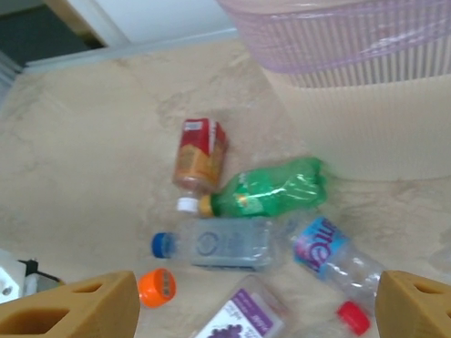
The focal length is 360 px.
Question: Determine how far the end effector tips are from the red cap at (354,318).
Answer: The red cap at (354,318) is located 29.0 cm from the end effector's fingertips.

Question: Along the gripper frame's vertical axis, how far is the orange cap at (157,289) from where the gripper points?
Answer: In the eye-in-hand camera, the up/down gap between the gripper's aim and the orange cap at (157,289) is 16.3 cm down.

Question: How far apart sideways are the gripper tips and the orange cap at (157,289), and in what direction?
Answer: The side-to-side move that centers the gripper on the orange cap at (157,289) is 8.5 cm left.

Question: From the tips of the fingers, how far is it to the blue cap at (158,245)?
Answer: Distance from the fingertips to the blue cap at (158,245): 37.9 cm.

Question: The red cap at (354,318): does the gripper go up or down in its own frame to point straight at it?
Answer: To aim directly at the red cap at (354,318), the end effector must shift, in its own frame, down.

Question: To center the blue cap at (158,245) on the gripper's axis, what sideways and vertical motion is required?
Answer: The alignment correction needed for the blue cap at (158,245) in the end effector's frame is 12.3 cm left and 22.5 cm down.

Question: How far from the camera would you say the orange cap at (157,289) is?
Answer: In camera coordinates, the orange cap at (157,289) has a depth of 30.3 cm.

